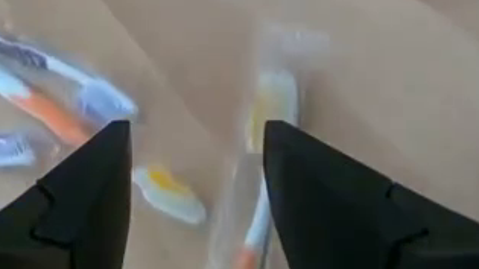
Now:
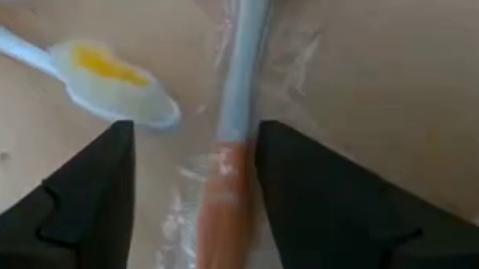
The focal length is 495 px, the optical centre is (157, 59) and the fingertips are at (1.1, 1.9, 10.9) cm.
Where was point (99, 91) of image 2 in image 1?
[160, 196]
